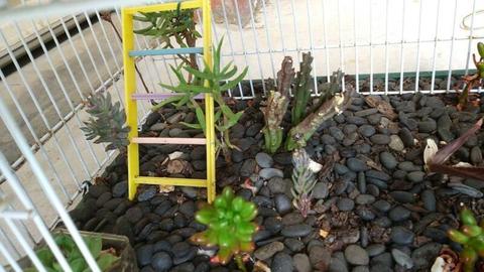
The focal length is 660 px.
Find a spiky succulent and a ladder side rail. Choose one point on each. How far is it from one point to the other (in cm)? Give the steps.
Spiky succulent: at (277, 107), depth ~ 64.8 cm
Ladder side rail: at (130, 102), depth ~ 67.5 cm
Offset in the image plane ~ 15.0 cm
Depth offset = 67.5 - 64.8 = 2.7 cm
Straight-line distance = sqrt(offset in the image plane**2 + depth offset**2) = sqrt(15.0**2 + 2.7**2) = 15.2 cm
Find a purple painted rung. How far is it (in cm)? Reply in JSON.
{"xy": [160, 96], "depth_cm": 65.8}
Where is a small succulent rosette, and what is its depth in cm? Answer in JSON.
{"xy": [227, 226], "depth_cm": 49.0}
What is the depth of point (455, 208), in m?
0.603
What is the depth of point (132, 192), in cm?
67.5
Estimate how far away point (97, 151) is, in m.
0.789
